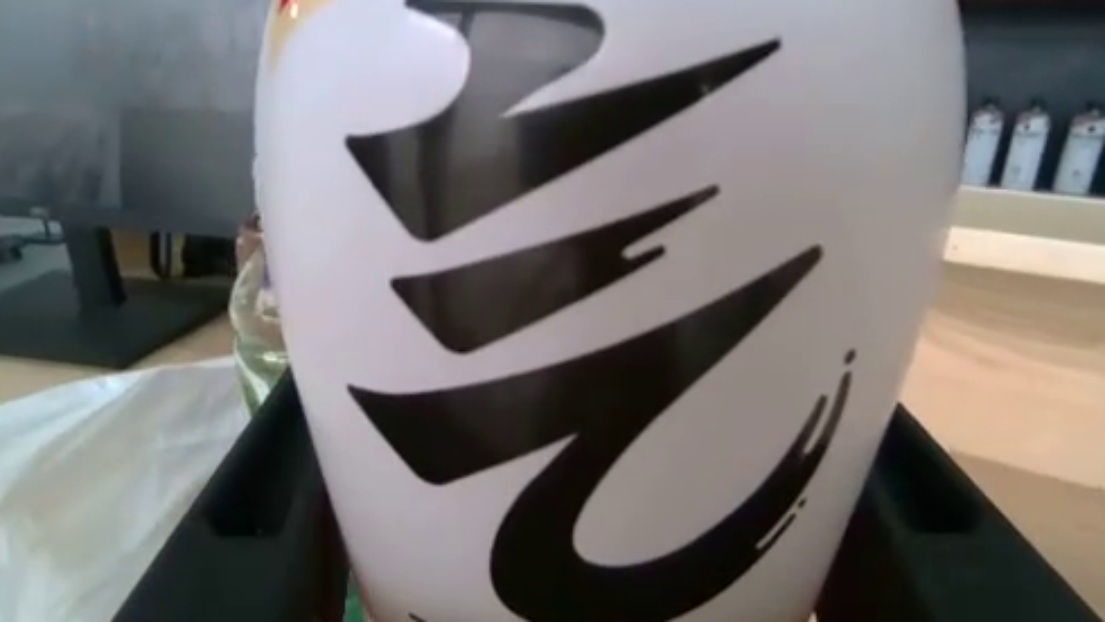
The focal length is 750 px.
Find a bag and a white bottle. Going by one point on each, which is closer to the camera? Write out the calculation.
Bag: at (21, 535), depth ≈ 34.2 cm
White bottle: at (610, 323), depth ≈ 5.8 cm
Comparison: 5.8 < 34.2
Closer: white bottle
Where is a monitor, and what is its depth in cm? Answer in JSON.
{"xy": [21, 73], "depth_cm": 60.5}
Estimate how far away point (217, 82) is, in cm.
56.6
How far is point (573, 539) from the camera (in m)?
0.07
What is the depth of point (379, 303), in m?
0.06
